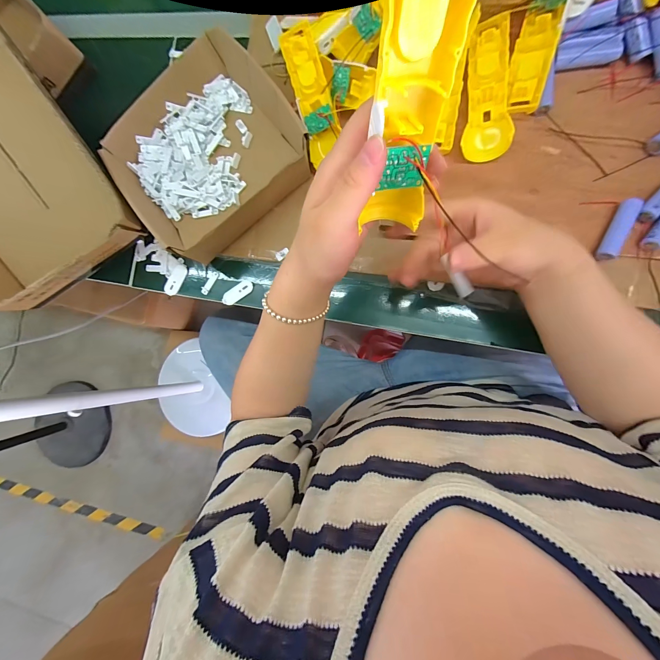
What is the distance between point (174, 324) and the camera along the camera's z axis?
115.7 cm

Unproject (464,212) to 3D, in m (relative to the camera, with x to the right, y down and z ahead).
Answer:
(0.116, -0.102, 0.251)

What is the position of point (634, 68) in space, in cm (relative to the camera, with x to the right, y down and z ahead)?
(34.8, -29.9, 33.3)

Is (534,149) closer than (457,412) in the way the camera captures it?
No

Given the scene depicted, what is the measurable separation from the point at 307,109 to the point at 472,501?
455 mm

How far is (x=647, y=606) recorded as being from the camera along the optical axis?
0.446 ft

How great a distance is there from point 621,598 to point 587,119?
45.4 centimetres

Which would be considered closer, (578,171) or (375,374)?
(578,171)

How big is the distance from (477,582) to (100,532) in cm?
175.6

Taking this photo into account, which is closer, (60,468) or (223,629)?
(223,629)

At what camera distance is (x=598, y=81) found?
1.104 ft

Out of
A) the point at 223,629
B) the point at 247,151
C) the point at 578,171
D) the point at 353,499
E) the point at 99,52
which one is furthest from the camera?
the point at 99,52

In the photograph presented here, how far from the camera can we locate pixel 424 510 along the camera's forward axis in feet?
0.645

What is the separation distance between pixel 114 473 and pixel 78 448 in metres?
0.183

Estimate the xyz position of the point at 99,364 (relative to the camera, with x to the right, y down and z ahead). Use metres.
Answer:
(-1.051, 0.159, 1.331)

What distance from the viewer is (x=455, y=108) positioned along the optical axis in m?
0.343

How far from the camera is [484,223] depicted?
24.5 cm

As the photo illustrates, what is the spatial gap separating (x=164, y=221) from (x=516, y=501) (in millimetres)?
489

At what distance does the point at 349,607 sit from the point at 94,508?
1.629m

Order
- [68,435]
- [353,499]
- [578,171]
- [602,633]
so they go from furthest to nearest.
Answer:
[68,435]
[578,171]
[353,499]
[602,633]

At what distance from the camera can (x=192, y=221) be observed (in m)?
0.418

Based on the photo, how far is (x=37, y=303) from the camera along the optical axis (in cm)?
41.9

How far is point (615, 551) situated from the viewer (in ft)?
0.512
